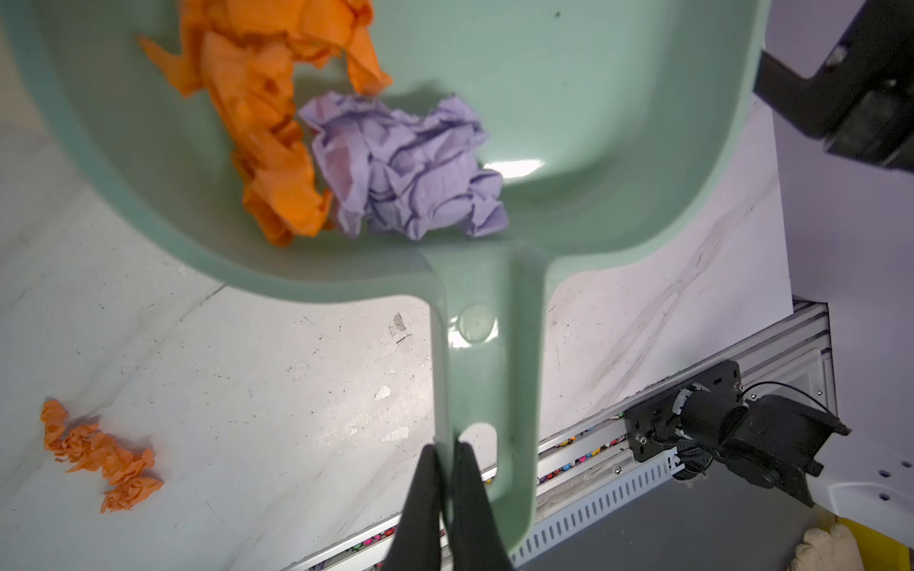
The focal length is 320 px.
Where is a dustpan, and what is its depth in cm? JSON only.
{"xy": [569, 123], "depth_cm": 10.0}
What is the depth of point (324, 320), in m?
0.32
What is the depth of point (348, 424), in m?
0.33
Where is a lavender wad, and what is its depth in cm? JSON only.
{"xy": [405, 167], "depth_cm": 8.5}
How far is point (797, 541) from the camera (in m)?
0.54
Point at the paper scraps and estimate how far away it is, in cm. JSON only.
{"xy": [99, 455], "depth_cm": 26.2}
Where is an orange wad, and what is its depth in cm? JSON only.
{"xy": [263, 123], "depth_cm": 7.5}
